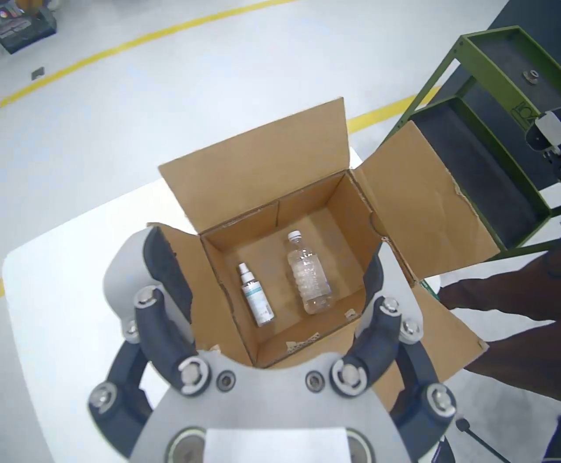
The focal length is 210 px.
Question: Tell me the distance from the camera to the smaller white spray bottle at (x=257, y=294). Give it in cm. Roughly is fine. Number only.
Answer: 45

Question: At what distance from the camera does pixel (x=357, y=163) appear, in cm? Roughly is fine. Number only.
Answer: 59

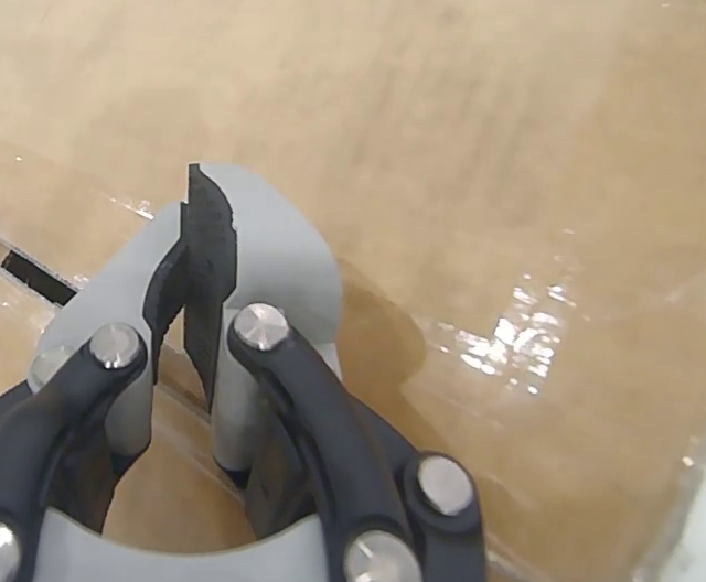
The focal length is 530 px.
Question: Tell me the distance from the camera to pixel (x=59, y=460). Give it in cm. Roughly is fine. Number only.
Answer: 7

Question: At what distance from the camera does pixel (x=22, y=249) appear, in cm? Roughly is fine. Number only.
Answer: 16

